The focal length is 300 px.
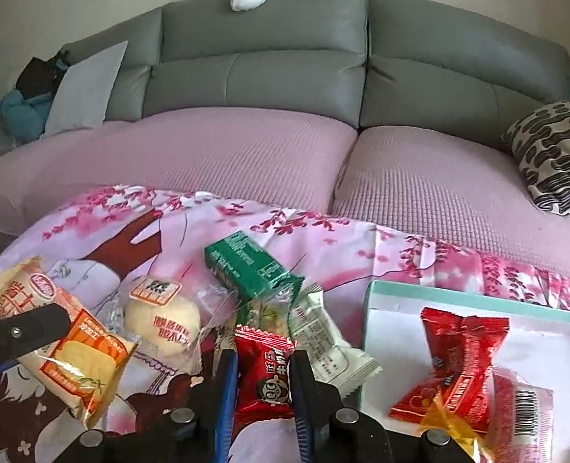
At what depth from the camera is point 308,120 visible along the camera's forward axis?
0.771 metres

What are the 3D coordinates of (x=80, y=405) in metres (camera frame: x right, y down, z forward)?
(-0.104, 0.085, 0.108)

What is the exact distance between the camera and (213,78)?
891 mm

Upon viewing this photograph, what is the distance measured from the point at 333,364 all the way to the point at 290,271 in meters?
0.118

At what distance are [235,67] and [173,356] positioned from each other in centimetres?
93.8

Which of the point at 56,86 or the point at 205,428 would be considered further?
the point at 56,86

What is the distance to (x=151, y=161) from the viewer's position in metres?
0.535

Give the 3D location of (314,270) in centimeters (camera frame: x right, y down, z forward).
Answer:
(2.7, 3.4, 26.9)

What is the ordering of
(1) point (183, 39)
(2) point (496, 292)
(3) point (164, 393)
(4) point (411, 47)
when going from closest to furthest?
(3) point (164, 393) < (2) point (496, 292) < (4) point (411, 47) < (1) point (183, 39)

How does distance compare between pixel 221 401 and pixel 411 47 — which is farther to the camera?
pixel 411 47

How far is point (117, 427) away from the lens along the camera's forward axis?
0.144 metres

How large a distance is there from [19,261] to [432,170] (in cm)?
64.1

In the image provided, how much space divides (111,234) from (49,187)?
0.451m

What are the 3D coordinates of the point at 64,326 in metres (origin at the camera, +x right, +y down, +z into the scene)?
(-0.108, 0.043, 0.114)

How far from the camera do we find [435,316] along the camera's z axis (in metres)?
0.169

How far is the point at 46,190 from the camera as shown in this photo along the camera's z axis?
55.6cm

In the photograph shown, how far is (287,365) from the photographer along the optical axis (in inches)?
4.35

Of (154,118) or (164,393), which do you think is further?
(154,118)

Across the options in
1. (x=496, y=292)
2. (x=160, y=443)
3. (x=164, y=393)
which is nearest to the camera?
(x=160, y=443)

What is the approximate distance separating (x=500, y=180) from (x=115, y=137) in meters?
0.901

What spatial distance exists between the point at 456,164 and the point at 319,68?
1.719 ft

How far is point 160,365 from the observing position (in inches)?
7.43

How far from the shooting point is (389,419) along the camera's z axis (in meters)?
0.155
